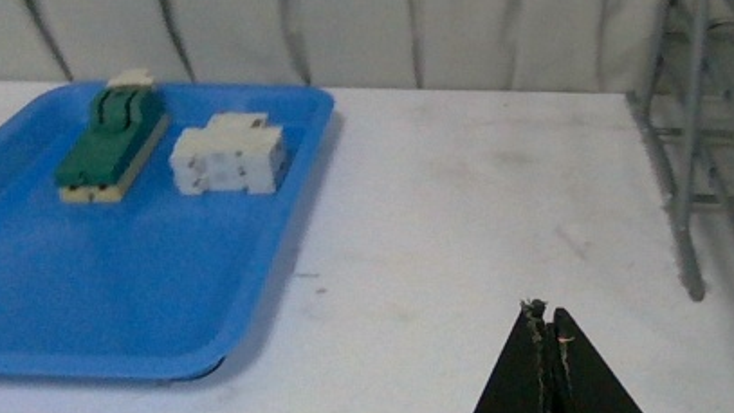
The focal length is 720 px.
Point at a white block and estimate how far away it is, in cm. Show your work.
Position in the image: (228, 156)
Edges: (172, 154), (285, 152)
Span in pixels = sqrt((285 - 172)**2 + (154 - 152)**2) = 113 px
Actual span ~ 8.3 cm
Depth = focal length * actual span / span in pixels = 720 * 8.3 / 113 = 52.9 cm
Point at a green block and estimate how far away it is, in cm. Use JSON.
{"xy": [112, 141], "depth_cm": 56.1}
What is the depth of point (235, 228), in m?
0.524
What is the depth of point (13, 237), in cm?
51.5
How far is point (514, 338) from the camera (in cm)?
8.9
